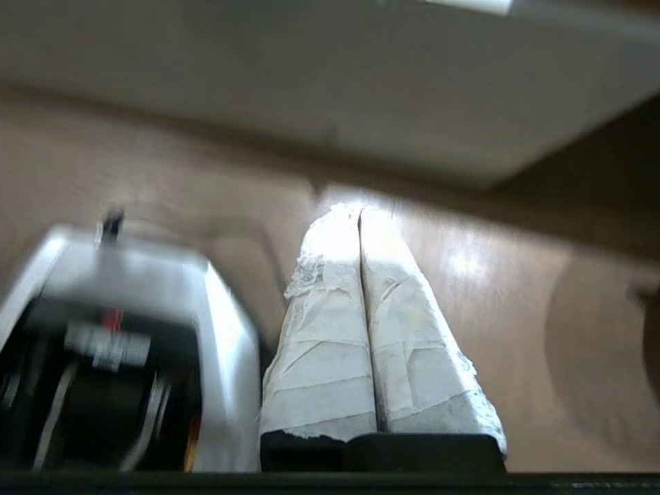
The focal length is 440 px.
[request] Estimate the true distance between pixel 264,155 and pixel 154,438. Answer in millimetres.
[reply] 555 millimetres
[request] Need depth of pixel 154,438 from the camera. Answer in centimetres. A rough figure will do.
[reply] 65 centimetres
